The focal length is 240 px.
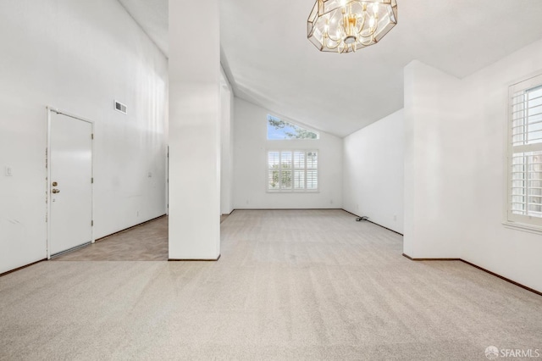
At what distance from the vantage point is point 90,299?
2246mm

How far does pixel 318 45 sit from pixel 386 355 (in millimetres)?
2547

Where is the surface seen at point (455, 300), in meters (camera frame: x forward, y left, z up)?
(2.23, -1.71, -1.11)

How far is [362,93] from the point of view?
4852mm

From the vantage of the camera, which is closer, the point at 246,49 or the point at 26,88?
the point at 26,88

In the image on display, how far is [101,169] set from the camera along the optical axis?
448cm

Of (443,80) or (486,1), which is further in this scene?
(443,80)

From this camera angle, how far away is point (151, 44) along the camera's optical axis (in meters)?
6.30

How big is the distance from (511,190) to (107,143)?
6.22m

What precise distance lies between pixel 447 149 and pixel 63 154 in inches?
217

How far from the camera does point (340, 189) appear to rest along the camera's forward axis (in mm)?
9117

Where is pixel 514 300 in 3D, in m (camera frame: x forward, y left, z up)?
(2.23, -2.26, -1.11)

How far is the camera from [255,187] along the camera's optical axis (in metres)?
9.09

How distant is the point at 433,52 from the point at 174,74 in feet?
11.2

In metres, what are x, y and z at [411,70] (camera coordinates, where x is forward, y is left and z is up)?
(3.37, -1.96, 1.53)

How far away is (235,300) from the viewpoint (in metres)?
2.24

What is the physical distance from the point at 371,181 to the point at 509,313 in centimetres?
467

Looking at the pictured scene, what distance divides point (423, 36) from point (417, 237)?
101 inches

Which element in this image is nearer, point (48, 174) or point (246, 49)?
point (48, 174)

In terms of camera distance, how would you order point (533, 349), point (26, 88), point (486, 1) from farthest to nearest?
1. point (26, 88)
2. point (486, 1)
3. point (533, 349)

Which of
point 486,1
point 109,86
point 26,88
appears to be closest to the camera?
point 486,1

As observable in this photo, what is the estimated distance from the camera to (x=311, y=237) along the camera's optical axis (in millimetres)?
4691

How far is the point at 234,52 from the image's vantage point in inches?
213
